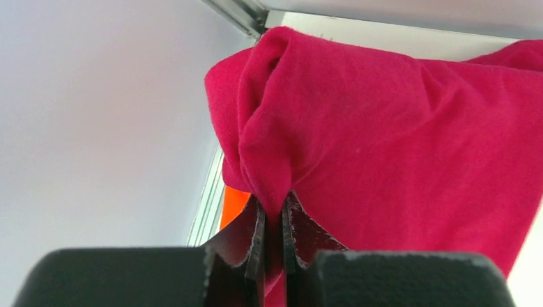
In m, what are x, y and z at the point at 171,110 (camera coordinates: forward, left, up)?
(0.329, 0.109, 0.047)

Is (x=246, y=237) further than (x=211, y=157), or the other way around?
(x=211, y=157)

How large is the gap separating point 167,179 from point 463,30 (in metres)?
0.347

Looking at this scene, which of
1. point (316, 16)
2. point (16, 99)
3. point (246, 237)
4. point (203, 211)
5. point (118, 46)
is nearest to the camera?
point (246, 237)

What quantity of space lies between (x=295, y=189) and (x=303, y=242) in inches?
2.68

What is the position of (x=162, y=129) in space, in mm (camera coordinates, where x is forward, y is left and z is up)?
(329, 119, 26)

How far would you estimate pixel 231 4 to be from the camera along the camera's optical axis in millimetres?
330

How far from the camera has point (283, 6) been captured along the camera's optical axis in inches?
13.78

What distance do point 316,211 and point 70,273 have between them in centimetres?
13.5

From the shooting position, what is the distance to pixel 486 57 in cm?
25.1

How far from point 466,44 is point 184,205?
35.9 cm

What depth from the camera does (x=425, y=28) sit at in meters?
0.285

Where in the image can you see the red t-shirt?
[400, 141]

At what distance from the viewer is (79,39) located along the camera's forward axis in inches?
9.41

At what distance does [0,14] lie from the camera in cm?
19.8

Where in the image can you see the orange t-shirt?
(233, 202)

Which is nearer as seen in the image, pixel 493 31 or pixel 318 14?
pixel 493 31

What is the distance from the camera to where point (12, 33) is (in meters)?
0.207

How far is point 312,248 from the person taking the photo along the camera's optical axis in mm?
75
